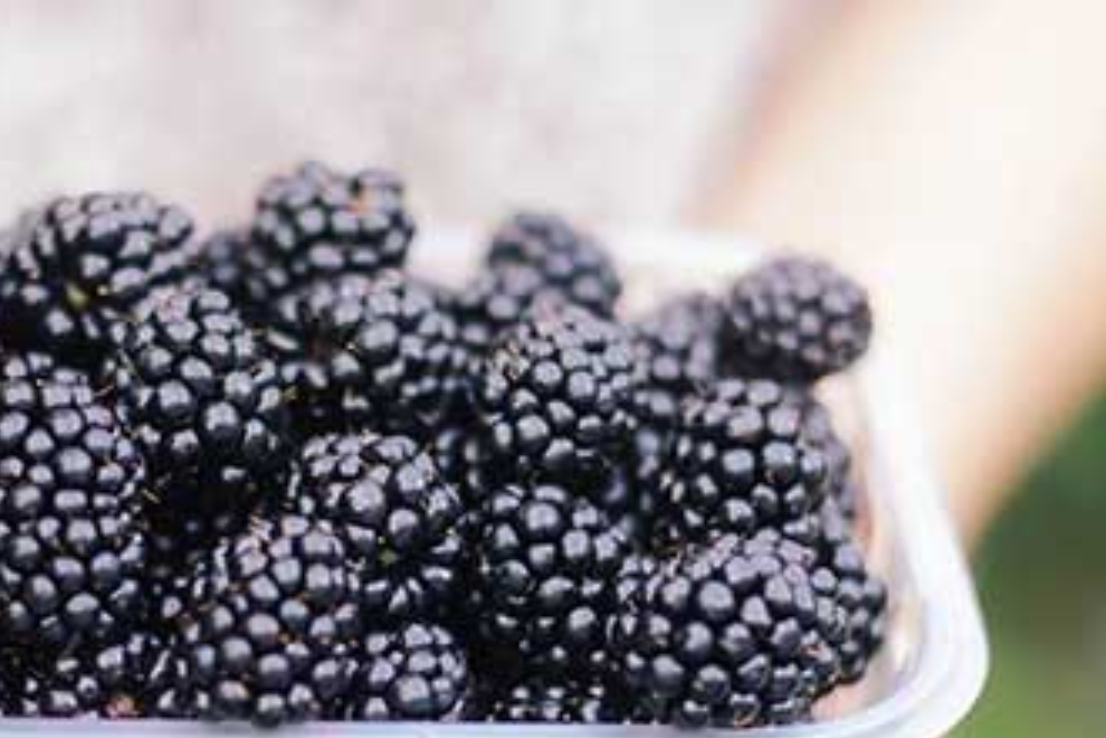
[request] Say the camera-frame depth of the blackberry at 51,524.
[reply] 41.2 cm
